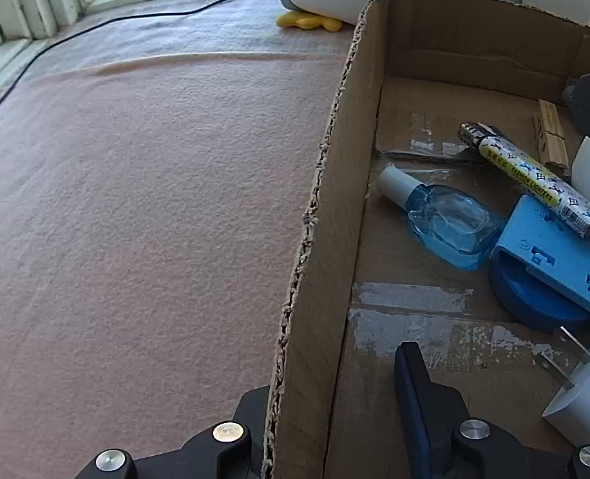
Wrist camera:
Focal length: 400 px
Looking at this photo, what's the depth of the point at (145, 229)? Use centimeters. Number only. 18
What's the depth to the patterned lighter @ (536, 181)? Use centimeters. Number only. 14
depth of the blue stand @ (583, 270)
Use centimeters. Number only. 11
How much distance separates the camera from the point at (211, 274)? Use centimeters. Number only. 16
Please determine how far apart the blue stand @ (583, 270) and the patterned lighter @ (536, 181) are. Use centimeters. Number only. 4
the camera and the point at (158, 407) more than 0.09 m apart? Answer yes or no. Yes.
